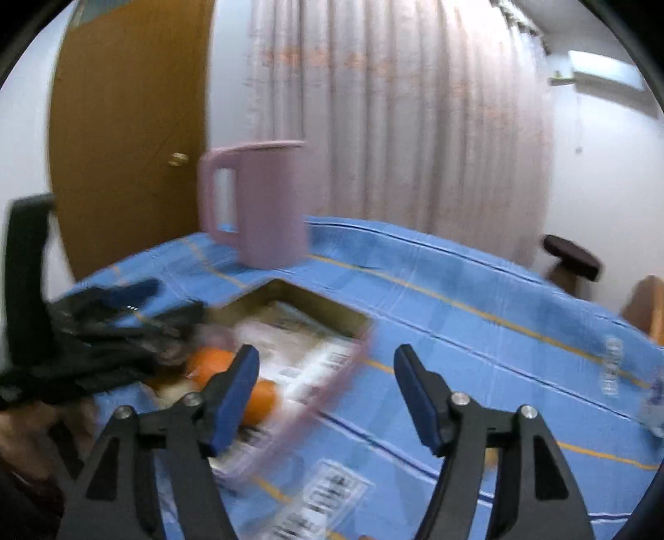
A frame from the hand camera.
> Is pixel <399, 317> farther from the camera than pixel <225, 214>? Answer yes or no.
no
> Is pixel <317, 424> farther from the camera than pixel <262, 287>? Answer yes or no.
no
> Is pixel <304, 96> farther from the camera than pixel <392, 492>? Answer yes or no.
yes
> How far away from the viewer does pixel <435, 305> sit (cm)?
33.0 cm
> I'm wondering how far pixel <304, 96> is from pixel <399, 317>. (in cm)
95.7 cm
